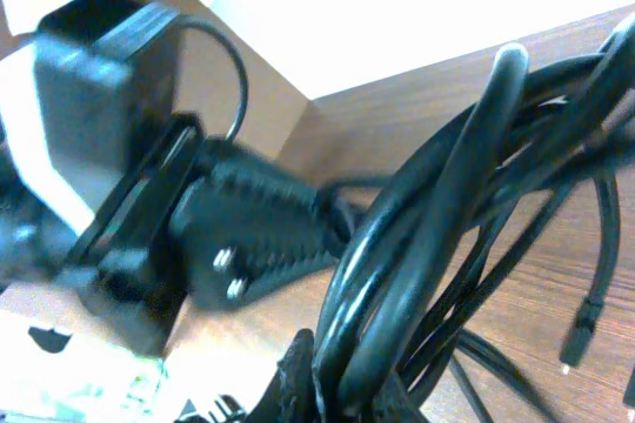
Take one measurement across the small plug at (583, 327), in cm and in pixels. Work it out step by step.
Real span ≈ 6.2 cm
Opposite edges: (566, 365), (594, 304)
Apparent span = √((594 - 566)² + (365 - 304)²) = 67 px
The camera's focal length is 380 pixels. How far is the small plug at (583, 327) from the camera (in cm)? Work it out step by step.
Depth = focal length × real span / apparent span = 380 × 6.2 / 67 = 35.2 cm
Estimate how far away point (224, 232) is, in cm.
14.3
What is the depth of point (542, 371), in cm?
35.7
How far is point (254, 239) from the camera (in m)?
0.149
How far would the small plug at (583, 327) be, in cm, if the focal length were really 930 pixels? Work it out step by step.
Depth = focal length × real span / apparent span = 930 × 6.2 / 67 = 86.1 cm
